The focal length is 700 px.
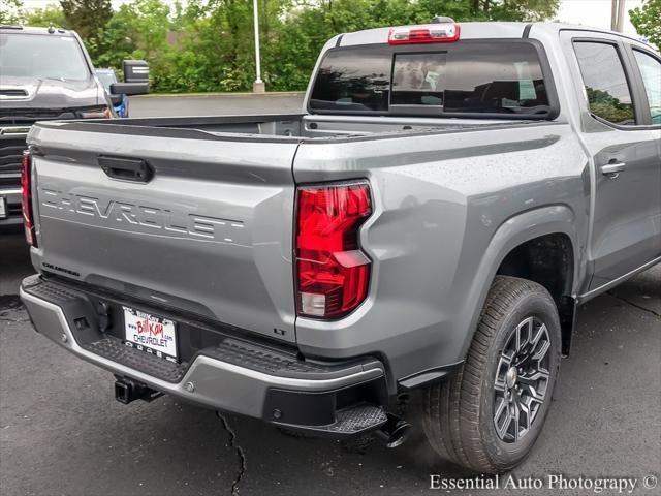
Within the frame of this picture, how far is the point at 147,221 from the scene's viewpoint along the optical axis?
2.59 metres

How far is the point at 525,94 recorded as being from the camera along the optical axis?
365 centimetres

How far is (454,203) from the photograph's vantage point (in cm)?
252

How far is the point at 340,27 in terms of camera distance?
28.6m

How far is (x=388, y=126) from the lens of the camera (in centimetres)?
428

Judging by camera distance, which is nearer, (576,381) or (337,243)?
(337,243)

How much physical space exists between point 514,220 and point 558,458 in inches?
47.5

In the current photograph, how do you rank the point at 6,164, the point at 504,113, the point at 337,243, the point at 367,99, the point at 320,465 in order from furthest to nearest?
the point at 6,164 > the point at 367,99 > the point at 504,113 > the point at 320,465 > the point at 337,243

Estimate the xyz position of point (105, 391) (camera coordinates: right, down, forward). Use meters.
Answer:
(-1.26, 0.81, 3.93)

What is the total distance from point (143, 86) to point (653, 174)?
5943 mm

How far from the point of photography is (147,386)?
2.78m

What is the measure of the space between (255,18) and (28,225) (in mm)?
24792

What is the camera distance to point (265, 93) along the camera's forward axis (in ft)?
90.5

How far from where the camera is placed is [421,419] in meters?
2.88

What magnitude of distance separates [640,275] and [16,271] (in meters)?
5.47

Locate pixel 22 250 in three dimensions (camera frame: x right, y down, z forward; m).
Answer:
(-3.12, 0.03, 7.07)

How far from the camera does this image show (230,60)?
29.7 metres

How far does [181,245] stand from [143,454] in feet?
4.24

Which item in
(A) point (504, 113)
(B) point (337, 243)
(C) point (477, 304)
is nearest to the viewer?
(B) point (337, 243)

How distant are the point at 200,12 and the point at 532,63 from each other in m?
29.6

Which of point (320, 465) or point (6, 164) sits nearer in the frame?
point (320, 465)

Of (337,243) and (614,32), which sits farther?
(614,32)

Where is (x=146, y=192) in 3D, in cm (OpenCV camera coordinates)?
(-68, -20, 258)
